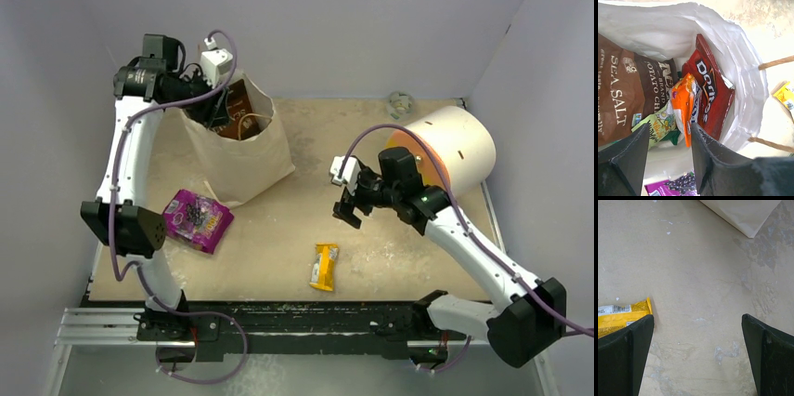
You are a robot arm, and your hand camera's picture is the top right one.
1. does the green packet at (655, 125) fall within 21 centimetres of gripper tips
yep
2. does the red pouch at (712, 92) fall within 23 centimetres of gripper tips
yep
3. does the brown chip bag at (607, 90) fall within 7 centimetres of gripper tips
nope
4. does the orange pouch at (684, 102) fall within 6 centimetres of gripper tips
nope
